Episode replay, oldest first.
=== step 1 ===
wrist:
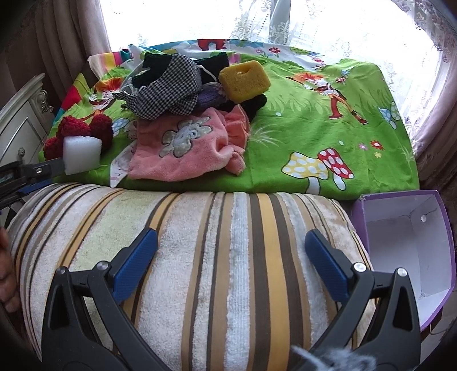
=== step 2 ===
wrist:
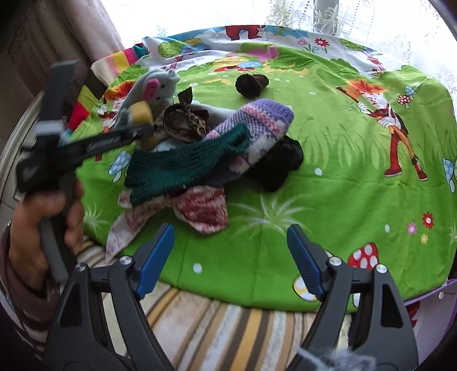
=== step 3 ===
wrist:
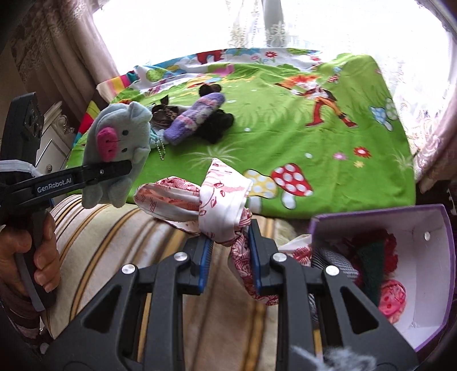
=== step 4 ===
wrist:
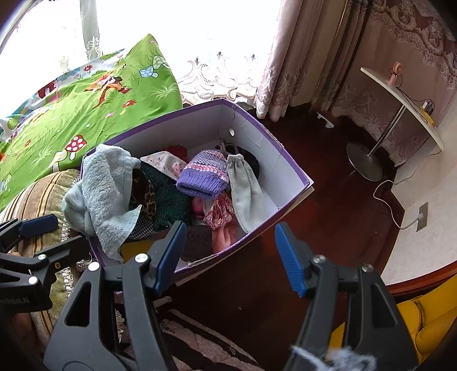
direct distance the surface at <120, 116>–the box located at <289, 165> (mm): 339
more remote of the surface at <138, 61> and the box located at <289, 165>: surface at <138, 61>
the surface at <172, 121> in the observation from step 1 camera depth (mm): 225
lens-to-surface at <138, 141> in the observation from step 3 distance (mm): 149
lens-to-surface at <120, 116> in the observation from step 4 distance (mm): 298
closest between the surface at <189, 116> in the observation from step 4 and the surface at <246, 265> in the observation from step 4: surface at <189, 116> in the observation from step 4
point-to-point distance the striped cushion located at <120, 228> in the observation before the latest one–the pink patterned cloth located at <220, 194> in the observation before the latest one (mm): 151
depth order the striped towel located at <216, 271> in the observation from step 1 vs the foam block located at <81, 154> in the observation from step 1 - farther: foam block
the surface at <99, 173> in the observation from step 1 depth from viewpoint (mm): 195
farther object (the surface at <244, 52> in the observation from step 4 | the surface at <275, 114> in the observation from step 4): surface at <275, 114> in the observation from step 4
